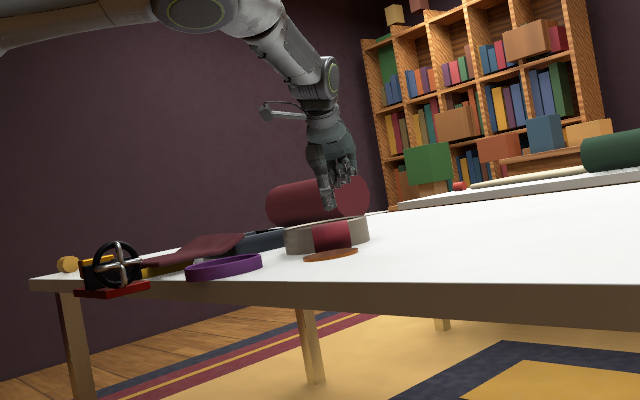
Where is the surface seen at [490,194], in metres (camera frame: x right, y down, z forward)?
(0.779, -0.025, 2.648)

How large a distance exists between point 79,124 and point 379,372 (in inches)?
117.74

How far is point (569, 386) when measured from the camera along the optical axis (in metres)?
2.027

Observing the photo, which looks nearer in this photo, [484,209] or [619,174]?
[484,209]

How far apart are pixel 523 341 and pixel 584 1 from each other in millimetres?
3067

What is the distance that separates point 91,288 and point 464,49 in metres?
4.923

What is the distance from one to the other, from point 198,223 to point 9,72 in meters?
1.768

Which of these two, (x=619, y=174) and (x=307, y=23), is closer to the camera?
(x=619, y=174)

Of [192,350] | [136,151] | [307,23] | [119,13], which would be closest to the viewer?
[119,13]

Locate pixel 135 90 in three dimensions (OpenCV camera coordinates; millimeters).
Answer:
(-1465, -870, 4601)

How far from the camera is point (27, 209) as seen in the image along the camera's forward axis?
13.174 feet

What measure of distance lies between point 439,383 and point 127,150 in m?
3.167

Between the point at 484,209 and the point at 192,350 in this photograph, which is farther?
the point at 192,350

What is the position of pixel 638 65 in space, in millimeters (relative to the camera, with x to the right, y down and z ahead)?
(2492, -1052, 4532)

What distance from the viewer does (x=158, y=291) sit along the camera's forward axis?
1156mm

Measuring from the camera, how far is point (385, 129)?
5.985 meters

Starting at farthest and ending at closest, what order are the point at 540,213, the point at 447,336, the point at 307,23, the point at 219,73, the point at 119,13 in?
the point at 307,23 → the point at 219,73 → the point at 447,336 → the point at 540,213 → the point at 119,13

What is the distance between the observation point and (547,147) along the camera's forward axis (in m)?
4.054

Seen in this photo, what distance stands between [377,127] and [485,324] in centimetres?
320.5

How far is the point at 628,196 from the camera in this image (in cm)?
118.6

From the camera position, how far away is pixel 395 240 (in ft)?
3.664

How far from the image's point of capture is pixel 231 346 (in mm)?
3622

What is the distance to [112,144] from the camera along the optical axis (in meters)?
4.439
